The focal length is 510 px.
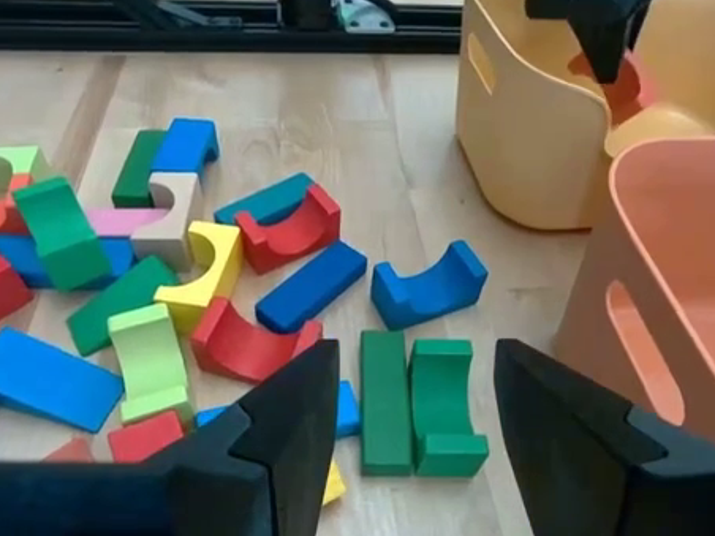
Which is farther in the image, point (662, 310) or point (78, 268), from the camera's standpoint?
point (78, 268)

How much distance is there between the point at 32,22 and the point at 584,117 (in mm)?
496

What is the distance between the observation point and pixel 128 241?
31.3cm

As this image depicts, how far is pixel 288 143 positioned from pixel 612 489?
1.249ft

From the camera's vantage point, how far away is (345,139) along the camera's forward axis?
0.42m

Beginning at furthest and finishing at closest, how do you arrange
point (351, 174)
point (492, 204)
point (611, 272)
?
point (351, 174), point (492, 204), point (611, 272)

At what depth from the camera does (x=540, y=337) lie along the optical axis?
0.987ft

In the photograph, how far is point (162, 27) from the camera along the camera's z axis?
47.9cm

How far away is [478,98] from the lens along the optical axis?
344 mm

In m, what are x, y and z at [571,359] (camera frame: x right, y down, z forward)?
(0.110, 0.047, 0.260)

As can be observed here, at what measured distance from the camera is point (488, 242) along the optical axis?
0.35 m

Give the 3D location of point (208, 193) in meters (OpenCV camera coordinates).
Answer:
(-0.106, -0.053, 0.367)

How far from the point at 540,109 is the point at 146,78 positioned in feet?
1.15

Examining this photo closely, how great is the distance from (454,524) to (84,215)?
0.915 ft

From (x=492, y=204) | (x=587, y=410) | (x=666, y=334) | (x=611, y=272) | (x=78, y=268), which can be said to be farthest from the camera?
(x=492, y=204)

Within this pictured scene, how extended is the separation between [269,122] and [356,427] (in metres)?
0.28

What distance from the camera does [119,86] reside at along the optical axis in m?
0.45

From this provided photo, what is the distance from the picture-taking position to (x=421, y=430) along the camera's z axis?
0.25m

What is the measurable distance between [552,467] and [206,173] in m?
0.35

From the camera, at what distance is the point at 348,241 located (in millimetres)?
344

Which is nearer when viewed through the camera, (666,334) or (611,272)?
(666,334)

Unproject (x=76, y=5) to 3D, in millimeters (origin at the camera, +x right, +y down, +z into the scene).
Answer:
(-270, -253, 496)

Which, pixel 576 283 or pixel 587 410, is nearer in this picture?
pixel 587 410
